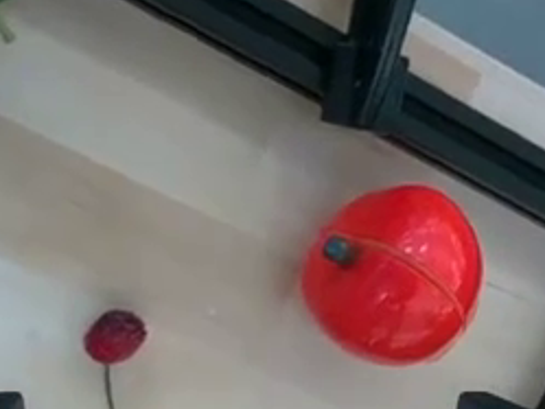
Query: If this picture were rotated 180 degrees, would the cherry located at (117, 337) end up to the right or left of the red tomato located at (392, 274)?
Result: Right.
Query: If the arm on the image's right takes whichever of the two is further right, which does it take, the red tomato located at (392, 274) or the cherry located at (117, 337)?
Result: The red tomato.
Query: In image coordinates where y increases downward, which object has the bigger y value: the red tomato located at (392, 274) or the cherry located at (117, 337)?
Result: The cherry.
